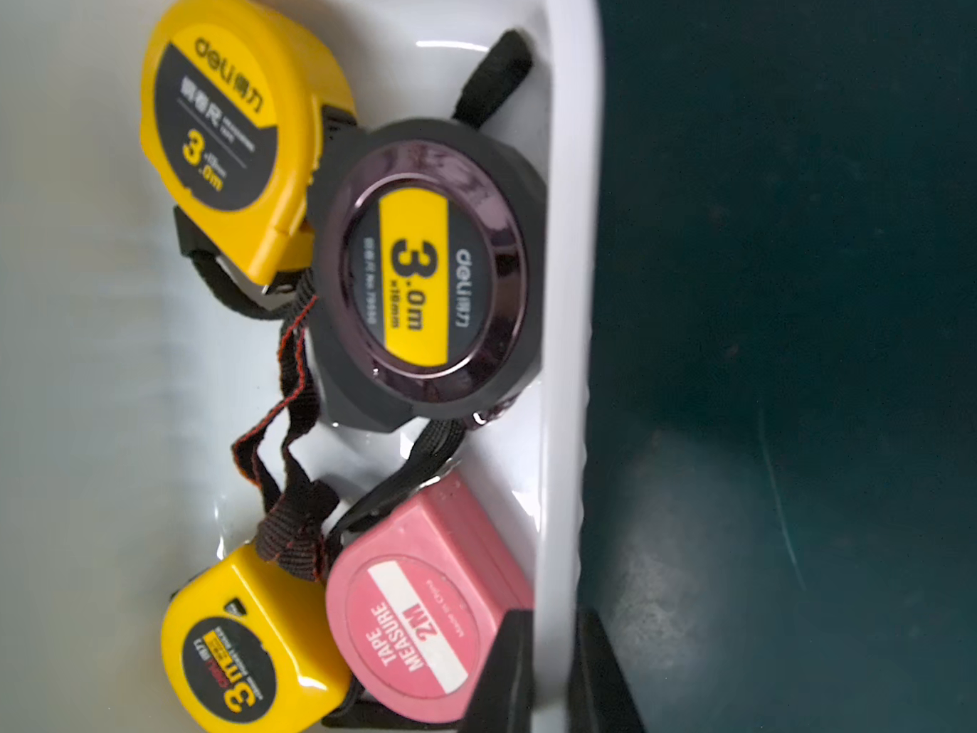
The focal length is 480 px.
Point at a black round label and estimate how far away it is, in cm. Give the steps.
Position in the image: (228, 666)
Edge pixels: (200, 622), (258, 719)
Size in the image = sqrt((258 - 200)^2 + (719 - 622)^2) = 113 px
True size: about 3.2 cm
Depth = focal length * true size / size in the image = 480 * 3.2 / 113 = 13.6 cm
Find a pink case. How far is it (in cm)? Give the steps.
Position in the image: (428, 580)
Edge pixels: (351, 669), (509, 553)
Size in the image = sqrt((509 - 351)^2 + (669 - 553)^2) = 196 px
True size: about 5.3 cm
Depth = focal length * true size / size in the image = 480 * 5.3 / 196 = 13.0 cm
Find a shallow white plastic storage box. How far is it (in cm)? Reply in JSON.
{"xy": [72, 378], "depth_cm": 13.7}
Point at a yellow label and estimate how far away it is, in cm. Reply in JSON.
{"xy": [413, 212], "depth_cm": 9.9}
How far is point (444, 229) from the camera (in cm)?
9.8
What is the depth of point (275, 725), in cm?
14.3
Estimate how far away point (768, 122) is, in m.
0.12
